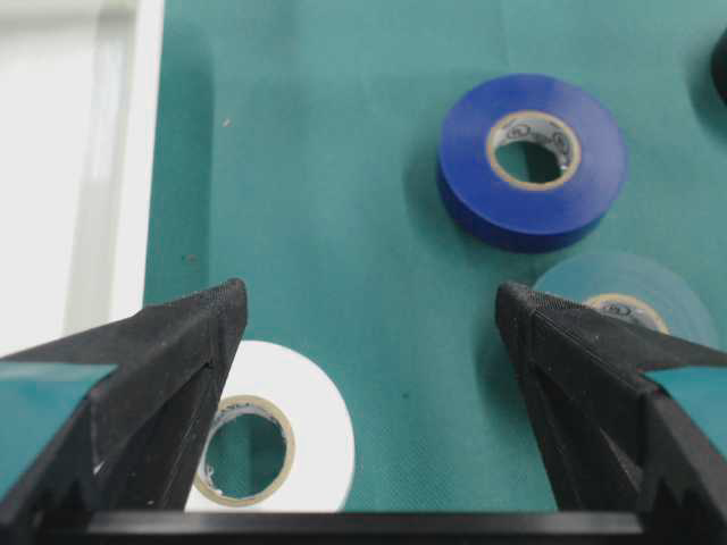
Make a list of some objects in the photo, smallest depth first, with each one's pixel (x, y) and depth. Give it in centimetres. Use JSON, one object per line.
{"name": "white tape roll", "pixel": [275, 382], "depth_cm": 24.9}
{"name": "blue tape roll", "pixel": [629, 287], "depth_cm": 26.3}
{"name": "blue tape roll", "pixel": [507, 212], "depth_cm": 27.6}
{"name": "white plastic tray", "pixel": [78, 78], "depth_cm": 32.1}
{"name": "black object", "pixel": [719, 53], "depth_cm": 32.2}

